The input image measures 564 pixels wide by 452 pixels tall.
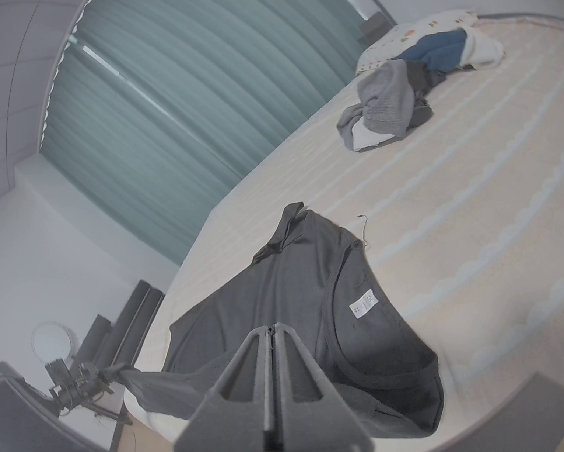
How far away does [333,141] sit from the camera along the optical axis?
22.86 inches

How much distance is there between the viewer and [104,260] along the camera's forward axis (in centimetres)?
168.9

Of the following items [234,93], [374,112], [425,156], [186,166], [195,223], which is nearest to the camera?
[425,156]

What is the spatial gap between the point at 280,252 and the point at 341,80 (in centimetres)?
154.2

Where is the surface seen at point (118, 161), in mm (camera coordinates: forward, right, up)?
(1520, -1696, 691)

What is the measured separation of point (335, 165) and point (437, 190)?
0.277m

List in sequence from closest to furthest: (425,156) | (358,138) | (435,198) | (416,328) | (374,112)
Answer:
(416,328) < (435,198) < (425,156) < (374,112) < (358,138)

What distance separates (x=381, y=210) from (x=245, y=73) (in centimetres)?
151.9

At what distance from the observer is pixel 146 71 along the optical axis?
3.510 feet

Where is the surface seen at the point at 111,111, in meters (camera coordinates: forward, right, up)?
(1.213, -1.580, 1.093)

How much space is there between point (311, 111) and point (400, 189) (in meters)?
1.404

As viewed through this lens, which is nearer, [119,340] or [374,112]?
[374,112]

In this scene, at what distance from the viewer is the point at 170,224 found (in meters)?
2.054

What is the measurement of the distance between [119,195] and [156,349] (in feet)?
6.718

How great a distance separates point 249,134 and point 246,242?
123.5 cm

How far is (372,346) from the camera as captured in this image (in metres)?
0.160

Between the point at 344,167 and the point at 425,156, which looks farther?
the point at 344,167

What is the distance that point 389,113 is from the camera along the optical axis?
305mm

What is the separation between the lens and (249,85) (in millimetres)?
1253

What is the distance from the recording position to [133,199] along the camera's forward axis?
180.3cm

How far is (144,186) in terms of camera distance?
1.732m

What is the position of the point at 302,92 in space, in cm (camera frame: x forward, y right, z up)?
(129.7, 17.6, 102.8)

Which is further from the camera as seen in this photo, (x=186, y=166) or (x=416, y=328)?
(x=186, y=166)
